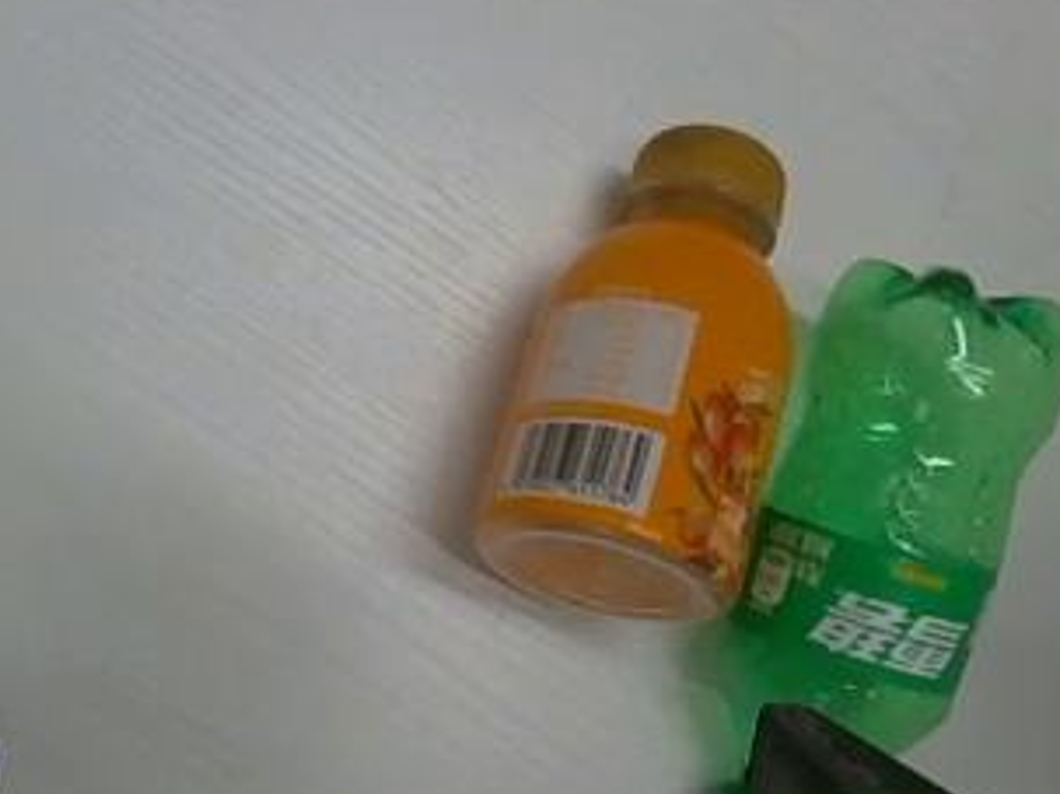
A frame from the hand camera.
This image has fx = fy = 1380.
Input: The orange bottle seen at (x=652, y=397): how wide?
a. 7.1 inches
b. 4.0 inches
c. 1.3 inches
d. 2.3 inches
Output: d. 2.3 inches
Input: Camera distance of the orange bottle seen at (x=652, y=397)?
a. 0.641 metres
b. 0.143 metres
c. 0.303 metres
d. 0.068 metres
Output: c. 0.303 metres
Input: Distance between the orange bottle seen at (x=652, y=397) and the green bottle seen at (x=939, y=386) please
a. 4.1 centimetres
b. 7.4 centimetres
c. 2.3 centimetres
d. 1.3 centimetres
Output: b. 7.4 centimetres
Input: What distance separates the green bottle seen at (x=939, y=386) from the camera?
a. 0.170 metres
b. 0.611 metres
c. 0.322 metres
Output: c. 0.322 metres
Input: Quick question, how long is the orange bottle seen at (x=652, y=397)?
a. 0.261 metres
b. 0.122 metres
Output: b. 0.122 metres
